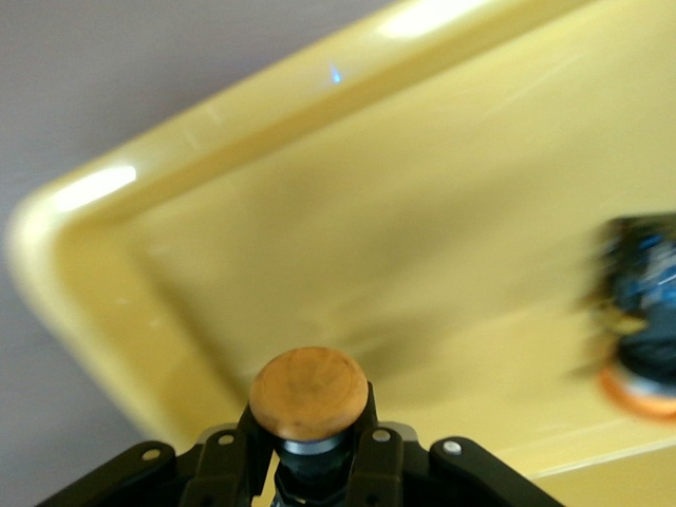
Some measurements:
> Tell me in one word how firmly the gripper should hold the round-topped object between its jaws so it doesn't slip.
Securely
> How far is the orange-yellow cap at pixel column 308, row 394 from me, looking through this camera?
12.4 cm
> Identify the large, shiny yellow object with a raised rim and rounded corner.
It is a yellow plastic tray.
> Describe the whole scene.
A black gripper holds a dark object with a round orange-brown top over a glossy yellow tray on a grey surface. Another dark object with blue patches and an orange end is at the right edge, blurred and partly cut off.
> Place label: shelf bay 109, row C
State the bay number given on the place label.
Bay 109
